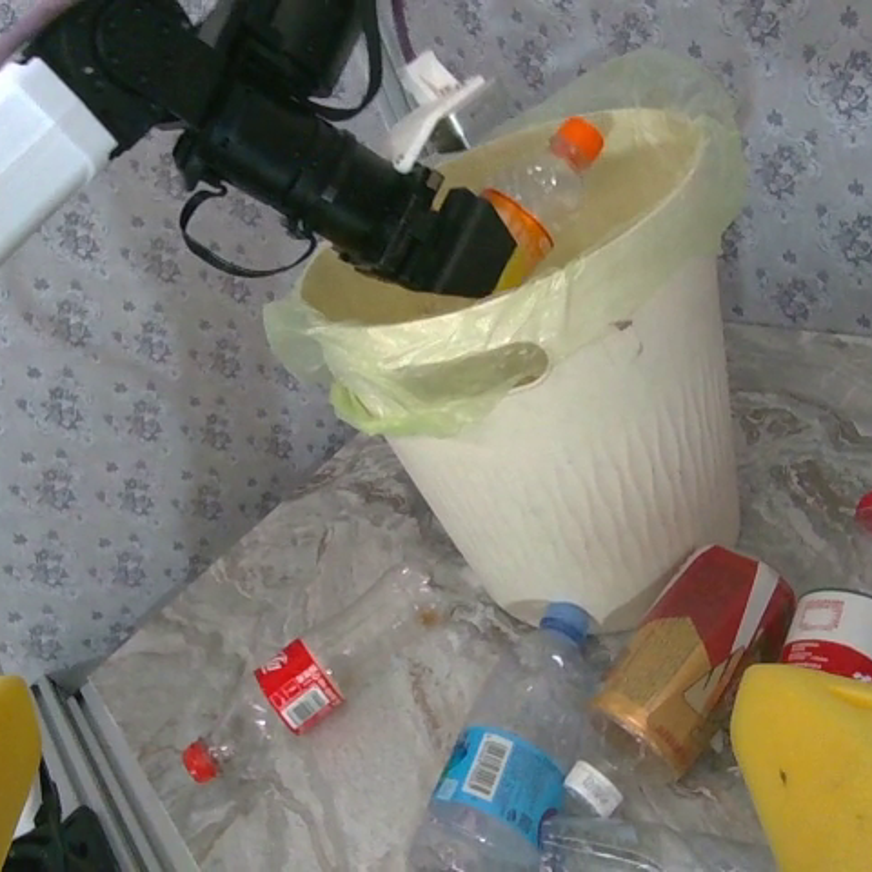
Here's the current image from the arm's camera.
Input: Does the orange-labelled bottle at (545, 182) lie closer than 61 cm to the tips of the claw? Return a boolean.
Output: true
